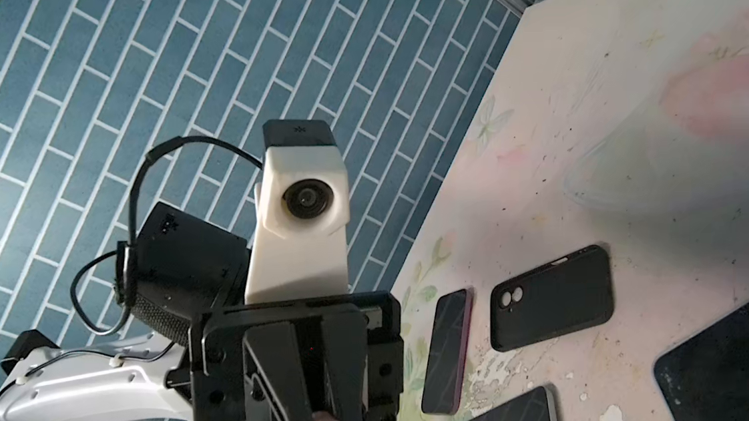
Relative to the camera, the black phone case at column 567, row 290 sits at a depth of 44.9cm.
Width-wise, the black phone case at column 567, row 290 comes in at 7.4cm.
